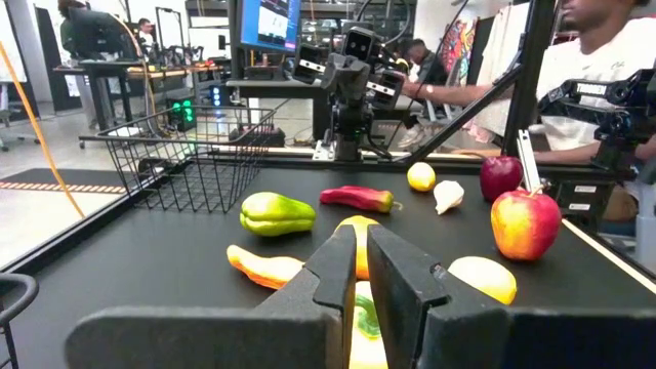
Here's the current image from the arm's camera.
1. Along the gripper's forward direction, how far do the fingertips have left to the yellow lemon at pixel (x=477, y=271) (millimeters)? Leave out the unit.
180
2. How far apart are the jaw tips and the red chili (millimeters)? Leave out the unit.
433
3. How much left-right adjustment before the fingers are lined up with the yellow lemon at pixel (x=477, y=271) (millimeters)?
right 132
4. My hand camera: how far up or down to the yellow lemon at pixel (x=477, y=271) from my aim (millimeters)?
down 131
